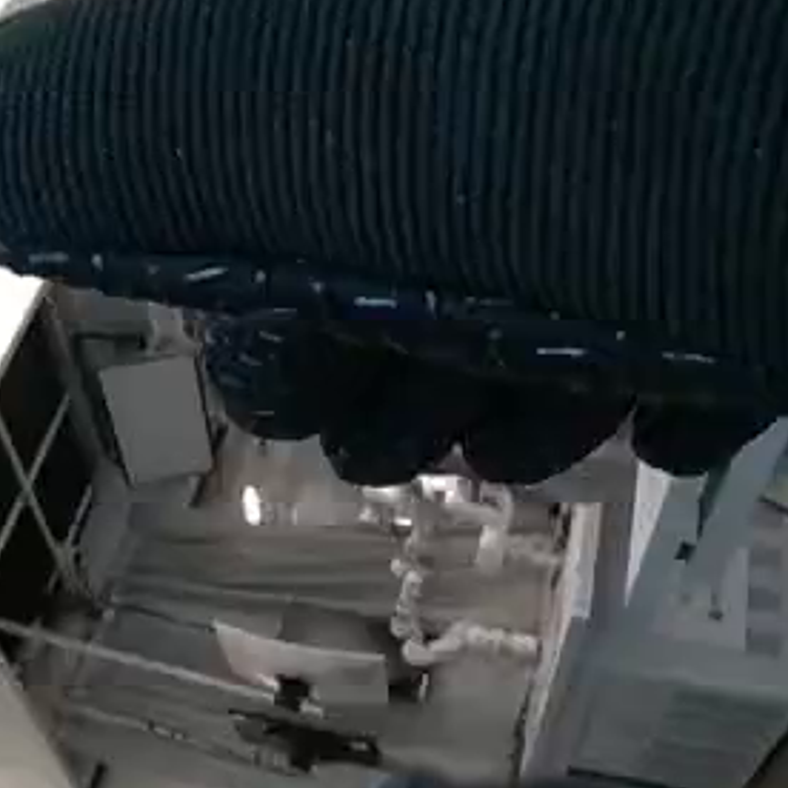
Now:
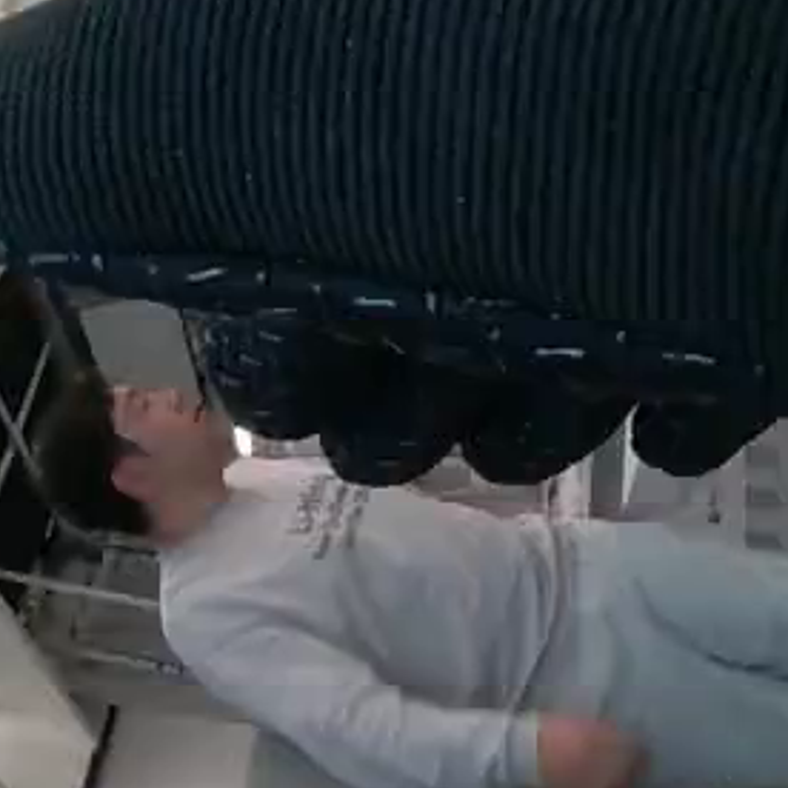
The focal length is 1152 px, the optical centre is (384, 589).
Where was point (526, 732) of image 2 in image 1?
moved
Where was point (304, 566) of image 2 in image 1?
moved
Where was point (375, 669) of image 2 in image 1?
moved
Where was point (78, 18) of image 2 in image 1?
on the gripper
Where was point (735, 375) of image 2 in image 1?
on the gripper
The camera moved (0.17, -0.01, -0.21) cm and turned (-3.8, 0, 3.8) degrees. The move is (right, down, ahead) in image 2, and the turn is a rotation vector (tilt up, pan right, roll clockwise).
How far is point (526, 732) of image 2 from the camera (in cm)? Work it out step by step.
In image 1: it moved, so can't triangulate
Depth by eye ≈ 118.2 cm
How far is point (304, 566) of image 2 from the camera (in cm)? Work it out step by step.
In image 1: it moved, so can't triangulate
Depth by eye ≈ 129.1 cm
